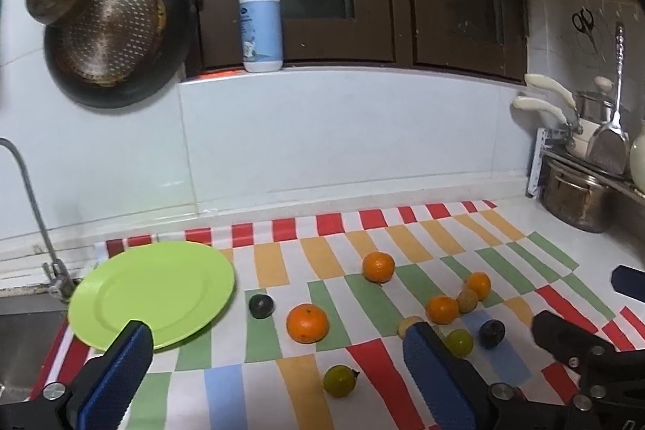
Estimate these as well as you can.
Input: Hmm, which would you say is smaller in real life, the green fruit at (341,379) or the large orange at (306,319)? Answer in JSON.
Output: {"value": "green fruit"}
Input: Left or right: which way does the green plate at (174,286) travel to reach the green fruit at (341,379) in this shot? Answer in JSON.
Output: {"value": "right"}
Input: When the green fruit at (341,379) is moved to the green plate at (174,286), is the motion up or down in the image? Answer in JSON.
Output: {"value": "up"}
Input: Where the large orange at (306,319) currently is, that's where the green fruit at (341,379) should go; what's the move in the camera's left/right, up/down and forward/back directions? Use cm. Use signs: + is right and down and forward. Answer in JSON.
Output: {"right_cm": -2.5, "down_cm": -3.8, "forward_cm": 5.6}
